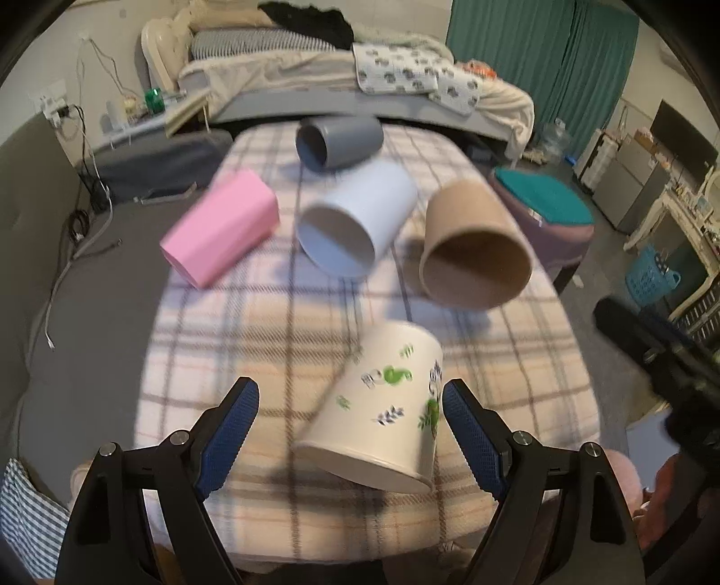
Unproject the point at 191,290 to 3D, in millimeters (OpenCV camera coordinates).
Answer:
(-136, -16, 211)

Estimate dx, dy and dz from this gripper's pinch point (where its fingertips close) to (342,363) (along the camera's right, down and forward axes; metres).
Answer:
(-0.004, 0.004, 0.059)

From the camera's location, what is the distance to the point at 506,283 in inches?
8.00

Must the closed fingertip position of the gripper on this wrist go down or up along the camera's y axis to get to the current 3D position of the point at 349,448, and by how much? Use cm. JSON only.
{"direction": "down", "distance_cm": 1.8}

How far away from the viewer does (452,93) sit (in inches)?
40.16

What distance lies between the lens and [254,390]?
10.6 centimetres

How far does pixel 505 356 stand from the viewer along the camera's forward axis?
200mm

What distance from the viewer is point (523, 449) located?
0.065 metres

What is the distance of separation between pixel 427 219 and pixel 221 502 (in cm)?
26.1

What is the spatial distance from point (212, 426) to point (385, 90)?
1.457 m

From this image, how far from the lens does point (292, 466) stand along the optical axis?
148mm

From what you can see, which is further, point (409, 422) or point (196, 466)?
point (409, 422)

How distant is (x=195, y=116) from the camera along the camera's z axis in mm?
894

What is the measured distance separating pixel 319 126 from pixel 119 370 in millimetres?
486

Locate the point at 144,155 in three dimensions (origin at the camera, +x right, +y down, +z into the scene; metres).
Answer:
(-0.561, -0.418, 0.516)

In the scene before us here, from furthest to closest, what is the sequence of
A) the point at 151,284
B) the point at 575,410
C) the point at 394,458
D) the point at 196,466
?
the point at 151,284, the point at 575,410, the point at 394,458, the point at 196,466

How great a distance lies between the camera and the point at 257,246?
242 mm

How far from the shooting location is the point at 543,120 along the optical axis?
2.173 metres

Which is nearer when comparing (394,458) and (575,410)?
(394,458)

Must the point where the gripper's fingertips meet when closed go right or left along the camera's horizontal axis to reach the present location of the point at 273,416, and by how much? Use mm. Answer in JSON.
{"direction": "left", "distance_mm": 48}

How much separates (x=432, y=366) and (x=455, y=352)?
0.245 feet

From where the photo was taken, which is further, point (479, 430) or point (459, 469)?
point (459, 469)

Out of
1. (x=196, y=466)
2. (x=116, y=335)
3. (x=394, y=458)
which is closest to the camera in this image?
(x=196, y=466)

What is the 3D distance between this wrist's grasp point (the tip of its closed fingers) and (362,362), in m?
0.011

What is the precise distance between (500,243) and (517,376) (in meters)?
0.112

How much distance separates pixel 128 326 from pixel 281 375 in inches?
16.53

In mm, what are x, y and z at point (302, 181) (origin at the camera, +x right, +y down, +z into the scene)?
(-58, -155, 309)
